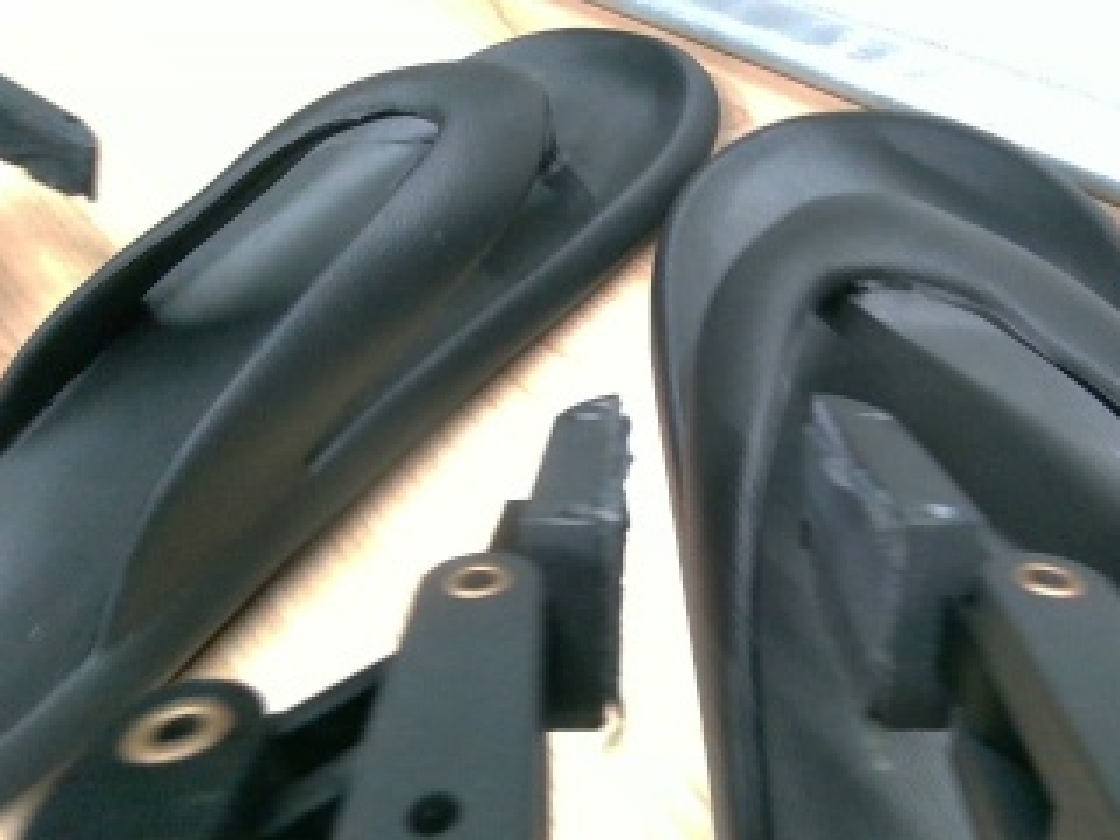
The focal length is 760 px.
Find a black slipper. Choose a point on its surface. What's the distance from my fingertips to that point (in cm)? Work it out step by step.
Where the fingertips would meet: pixel (716, 463), depth ≈ 11.2 cm
Black slipper: pixel (267, 348), depth ≈ 15.8 cm
Forward = object depth − fingertip depth = 15.8 − 11.2 = 4.6 cm
Right of the fingertips ≈ -9.0 cm
Down from the fingertips ≈ -2.1 cm
Distance = √(forward² + right² + down²) = √(4.6² + (-9.0)² + (-2.1)²) = 10.3 cm
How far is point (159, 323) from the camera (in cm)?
21.1
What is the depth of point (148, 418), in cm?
19.7
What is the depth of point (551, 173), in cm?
21.6
